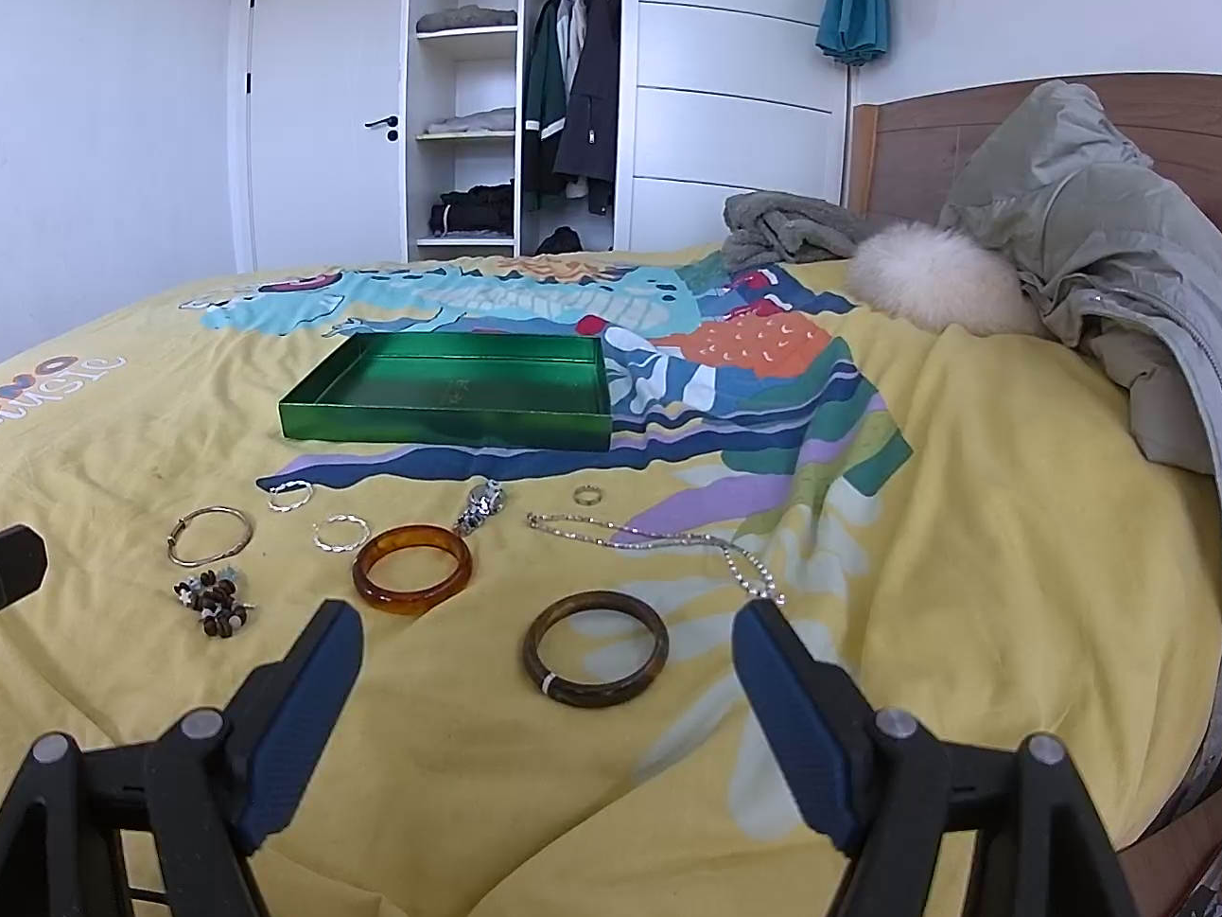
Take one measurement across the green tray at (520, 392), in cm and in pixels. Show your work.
Actual size ~ 31.8 cm
Opposite edges: (301, 382), (608, 394)
Size in pixels = sqrt((608 - 301)**2 + (394 - 382)**2) = 307 px
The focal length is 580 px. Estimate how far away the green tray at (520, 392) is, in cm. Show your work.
Distance from the camera = focal length * actual size / size in pixels = 580 * 31.8 / 307 = 60.1 cm
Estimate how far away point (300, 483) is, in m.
0.44
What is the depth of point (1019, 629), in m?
0.21
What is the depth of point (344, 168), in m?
2.27
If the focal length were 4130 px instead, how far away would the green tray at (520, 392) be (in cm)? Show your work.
Distance from the camera = focal length * actual size / size in pixels = 4130 * 31.8 / 307 = 427.8 cm
